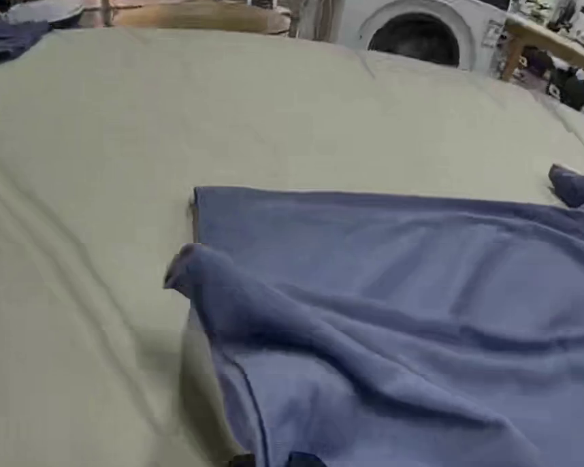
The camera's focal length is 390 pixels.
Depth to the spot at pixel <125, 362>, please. 8.3 inches
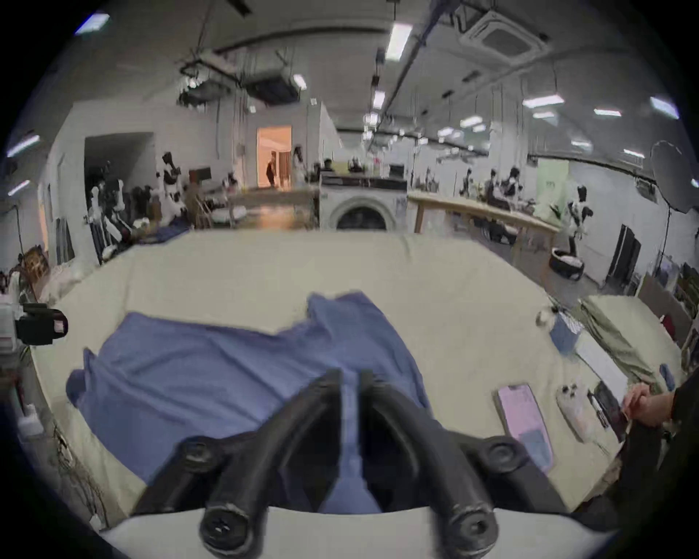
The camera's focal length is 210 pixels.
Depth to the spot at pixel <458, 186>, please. 244.4 inches
